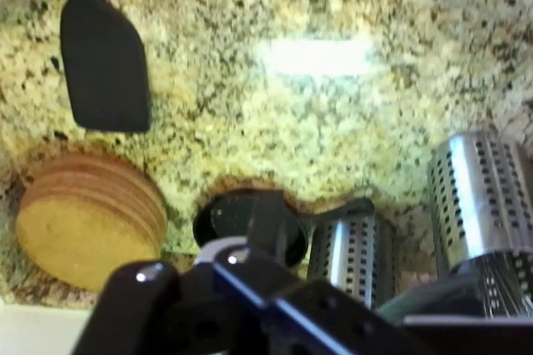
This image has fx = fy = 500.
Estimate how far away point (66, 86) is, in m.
0.57
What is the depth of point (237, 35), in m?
0.53
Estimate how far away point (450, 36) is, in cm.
51.4
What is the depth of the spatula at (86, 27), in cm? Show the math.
Physical size: about 7.9 cm
Endpoints: (60, 32), (129, 21)
Size in pixels = sqrt((129 - 60)^2 + (32 - 21)^2) = 70 px
Depth = focal length * physical size / size in pixels = 500 * 7.9 / 70 = 56.4 cm
